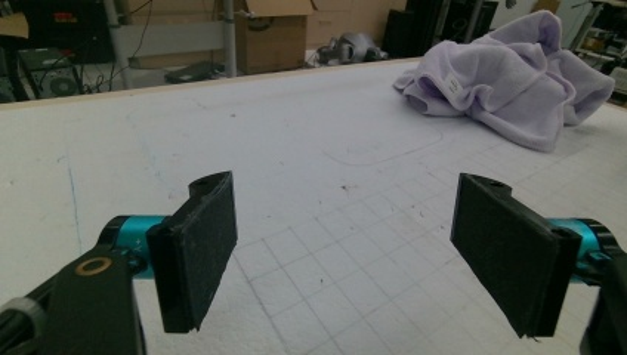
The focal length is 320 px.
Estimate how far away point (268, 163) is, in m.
0.265
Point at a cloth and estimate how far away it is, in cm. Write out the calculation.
Pixel: (509, 77)
Opposite edges: (469, 44), (555, 141)
Span in pixels = √((555 - 469)² + (141 - 44)²) = 130 px
Actual span ≈ 14.3 cm
Distance from the camera = focal length · actual span / span in pixels = 320 · 14.3 / 130 = 35.2 cm
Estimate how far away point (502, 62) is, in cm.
35.9
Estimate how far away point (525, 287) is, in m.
0.071
